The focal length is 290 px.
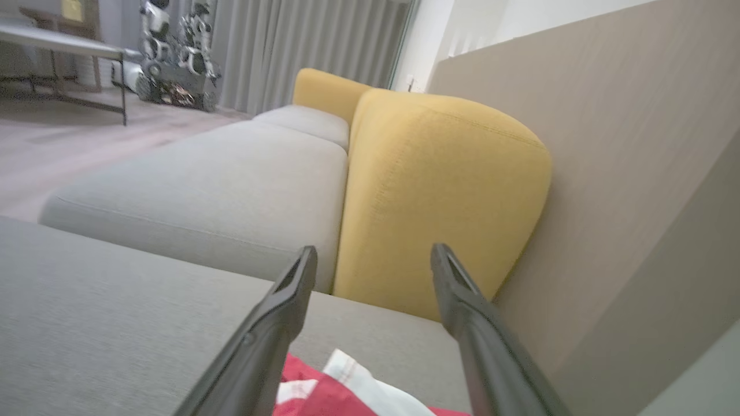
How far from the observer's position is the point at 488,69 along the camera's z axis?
897 mm

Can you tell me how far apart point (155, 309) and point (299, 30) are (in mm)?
3638

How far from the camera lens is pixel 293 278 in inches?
3.67

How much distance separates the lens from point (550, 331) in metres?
0.443

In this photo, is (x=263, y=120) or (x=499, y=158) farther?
(x=263, y=120)

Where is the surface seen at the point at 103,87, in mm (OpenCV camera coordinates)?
(-2441, -1319, 2492)

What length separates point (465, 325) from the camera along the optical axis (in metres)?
0.078

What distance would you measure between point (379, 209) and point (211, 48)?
3.572 metres

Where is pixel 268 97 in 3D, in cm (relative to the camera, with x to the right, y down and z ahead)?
(-120.7, -158.7, 336.5)

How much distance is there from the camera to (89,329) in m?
0.256

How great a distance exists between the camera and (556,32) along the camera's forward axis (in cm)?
59.8

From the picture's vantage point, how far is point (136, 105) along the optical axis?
240.4 centimetres

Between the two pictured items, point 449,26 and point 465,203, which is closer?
point 465,203

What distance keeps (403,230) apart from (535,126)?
39.4 centimetres

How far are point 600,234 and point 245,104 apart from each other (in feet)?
12.476

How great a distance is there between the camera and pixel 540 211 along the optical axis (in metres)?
0.473

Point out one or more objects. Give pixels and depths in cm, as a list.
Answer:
- garment [341,392]: 19.1 cm

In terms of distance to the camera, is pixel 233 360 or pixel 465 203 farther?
pixel 465 203
